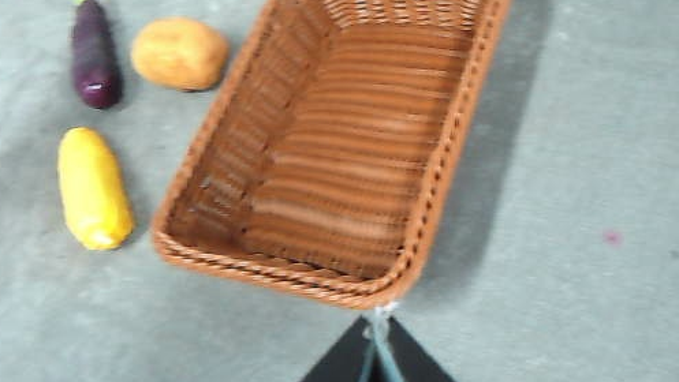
Tell me the gap between the fingertips and the yellow vegetable at (97, 214).
A) 821 mm
B) 415 mm
B
Before grasping the basket at (313, 178), does the gripper need to go left?
A) No
B) Yes
B
Is the gripper going to be short of the basket at (313, 178) even after moving 200 mm in the direction it points?
A) No
B) Yes
B
